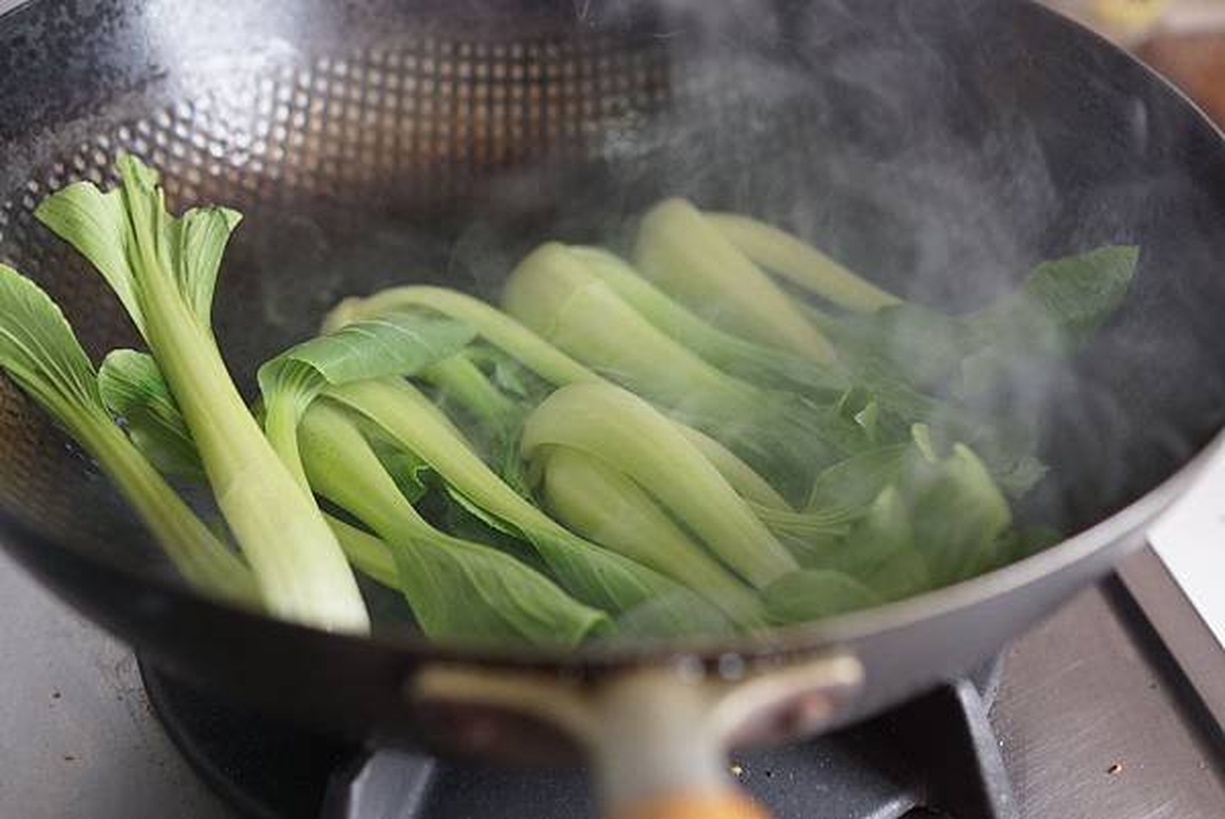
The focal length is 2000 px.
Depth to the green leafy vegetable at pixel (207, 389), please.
About 47.6cm.
